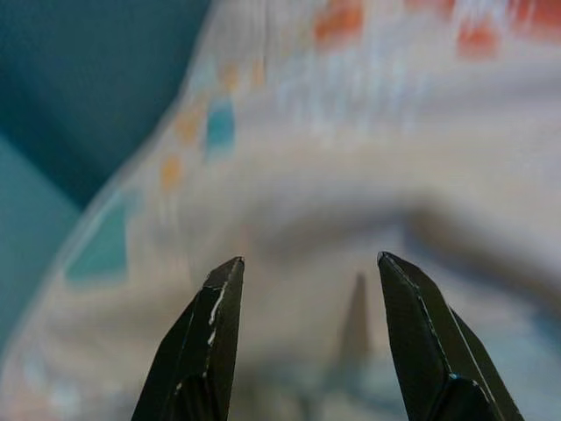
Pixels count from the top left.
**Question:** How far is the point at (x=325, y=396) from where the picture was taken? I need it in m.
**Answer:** 0.130 meters

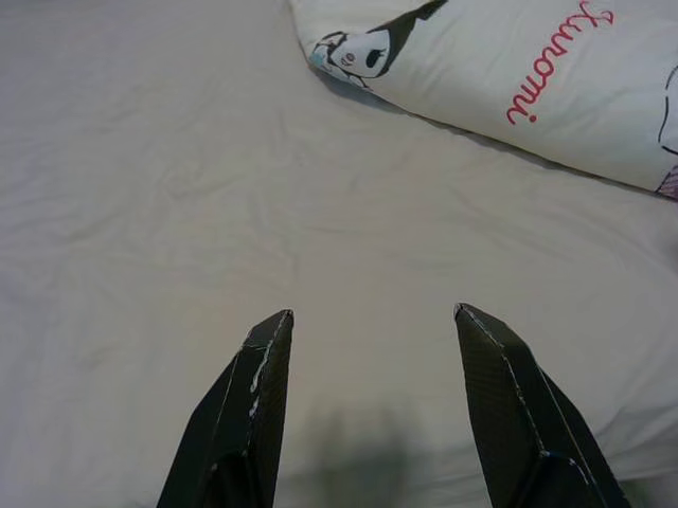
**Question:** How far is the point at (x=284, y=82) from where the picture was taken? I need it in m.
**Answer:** 0.598 meters

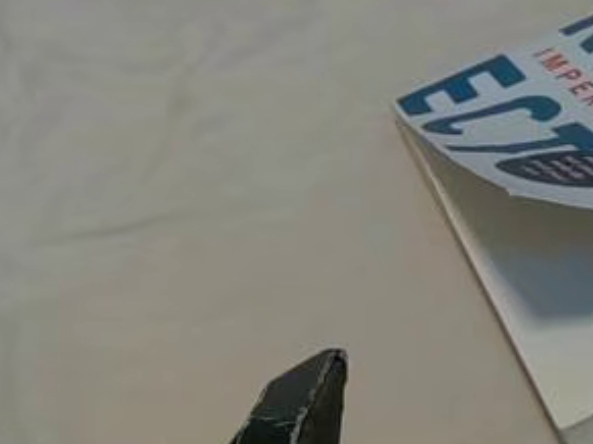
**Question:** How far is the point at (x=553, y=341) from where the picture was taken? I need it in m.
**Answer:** 0.190 meters

